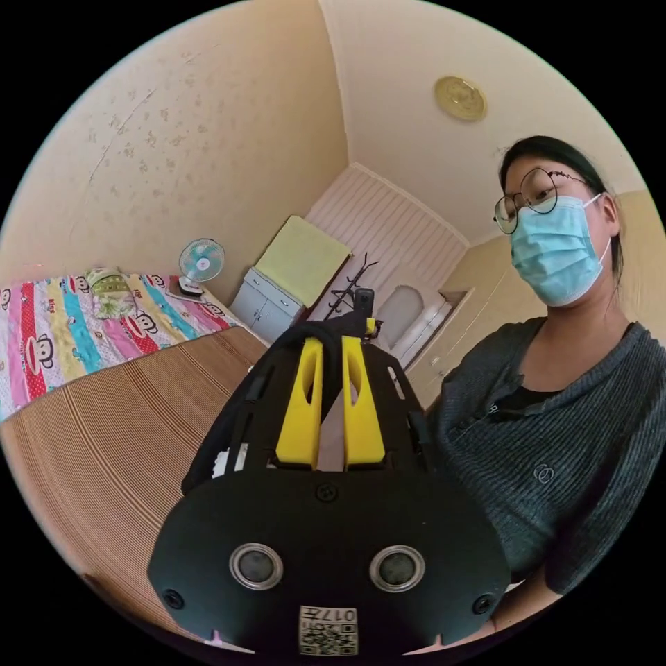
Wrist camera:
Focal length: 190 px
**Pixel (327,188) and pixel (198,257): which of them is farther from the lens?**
pixel (327,188)

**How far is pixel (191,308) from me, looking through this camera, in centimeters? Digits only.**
118

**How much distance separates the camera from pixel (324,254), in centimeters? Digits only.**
234

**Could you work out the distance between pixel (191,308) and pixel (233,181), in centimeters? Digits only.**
111

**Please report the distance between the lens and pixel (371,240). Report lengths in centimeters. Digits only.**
243

